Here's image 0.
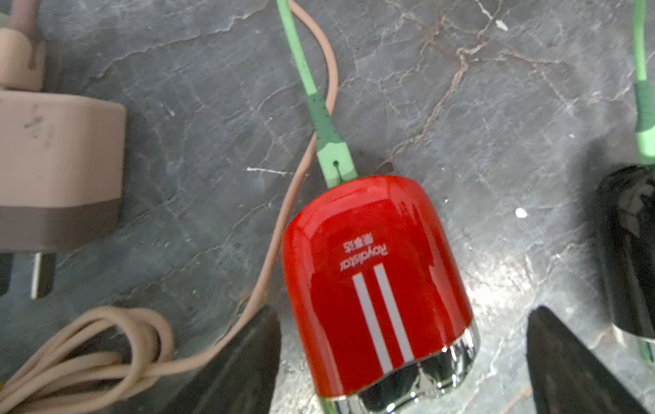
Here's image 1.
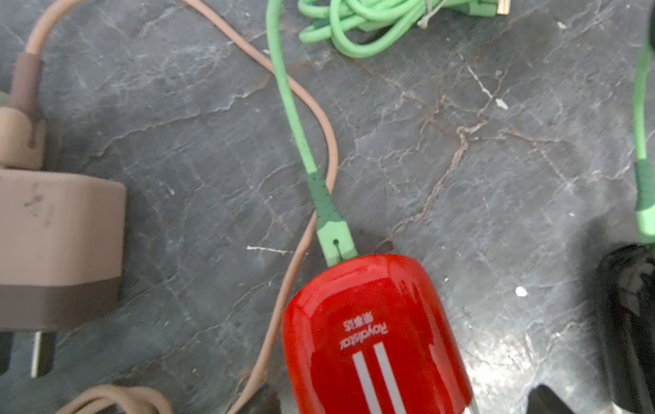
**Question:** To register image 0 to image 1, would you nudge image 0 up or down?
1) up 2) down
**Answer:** 2) down

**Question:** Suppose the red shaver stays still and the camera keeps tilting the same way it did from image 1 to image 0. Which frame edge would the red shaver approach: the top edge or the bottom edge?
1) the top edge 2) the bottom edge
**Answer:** 1) the top edge

